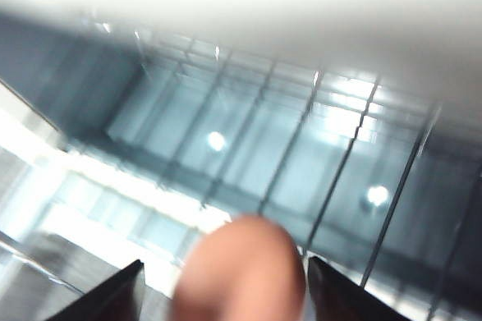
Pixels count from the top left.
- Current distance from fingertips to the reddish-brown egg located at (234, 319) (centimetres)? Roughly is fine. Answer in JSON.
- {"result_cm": 2}
